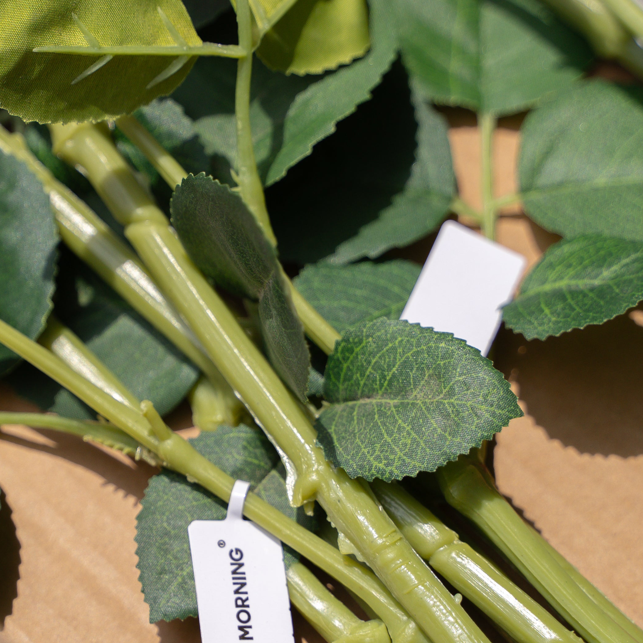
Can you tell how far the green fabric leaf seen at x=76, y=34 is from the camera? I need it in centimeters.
24.1 centimeters.
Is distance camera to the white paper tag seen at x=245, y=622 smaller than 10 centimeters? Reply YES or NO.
NO
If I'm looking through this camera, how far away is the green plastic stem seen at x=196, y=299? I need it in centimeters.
Roughly 26.9 centimeters from the viewpoint.
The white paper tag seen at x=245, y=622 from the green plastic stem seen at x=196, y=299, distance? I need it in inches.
It's about 2.6 inches.
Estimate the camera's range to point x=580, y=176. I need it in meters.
It's roughly 0.305 meters from the lens.
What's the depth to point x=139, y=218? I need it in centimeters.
Maybe 27.6 centimeters.
